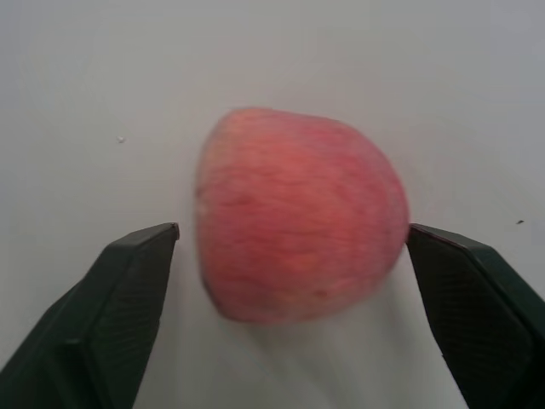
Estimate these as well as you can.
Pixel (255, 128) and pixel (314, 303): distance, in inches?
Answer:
1.8
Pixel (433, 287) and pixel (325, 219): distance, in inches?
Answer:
1.3
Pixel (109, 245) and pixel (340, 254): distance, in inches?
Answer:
2.0
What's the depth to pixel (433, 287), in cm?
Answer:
8.1
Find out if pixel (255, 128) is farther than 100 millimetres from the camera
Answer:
no
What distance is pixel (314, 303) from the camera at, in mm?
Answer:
77
